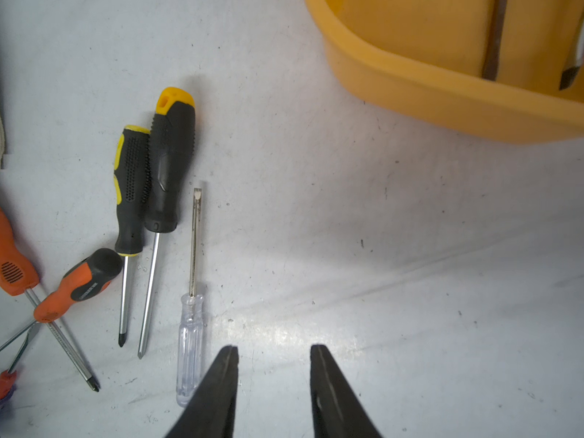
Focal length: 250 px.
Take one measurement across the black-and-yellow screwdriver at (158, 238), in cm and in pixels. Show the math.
Real span ≈ 18.4 cm
Opposite edges: (142, 356), (179, 89)
Span in pixels = √((179 − 142)² + (356 − 89)²) = 270 px
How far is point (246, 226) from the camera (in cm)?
16.9
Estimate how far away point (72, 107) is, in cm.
19.5
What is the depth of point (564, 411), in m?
0.135
